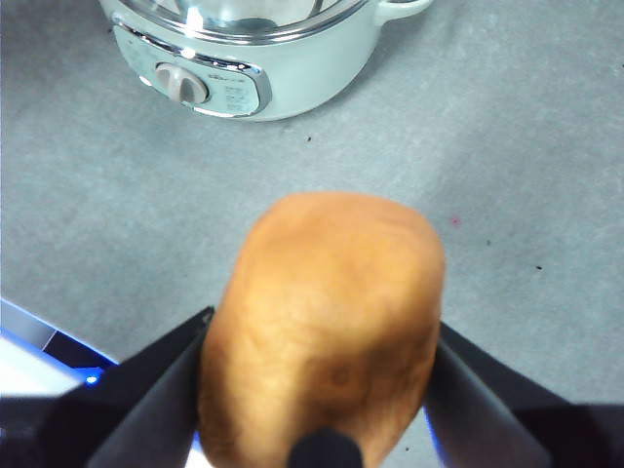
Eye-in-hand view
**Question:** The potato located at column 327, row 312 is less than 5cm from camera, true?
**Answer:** no

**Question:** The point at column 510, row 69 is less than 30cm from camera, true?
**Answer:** no

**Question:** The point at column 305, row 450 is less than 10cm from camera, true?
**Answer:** yes

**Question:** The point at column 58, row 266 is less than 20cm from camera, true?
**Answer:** no

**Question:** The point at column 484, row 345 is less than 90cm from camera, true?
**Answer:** yes

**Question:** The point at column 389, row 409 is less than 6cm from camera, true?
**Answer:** no

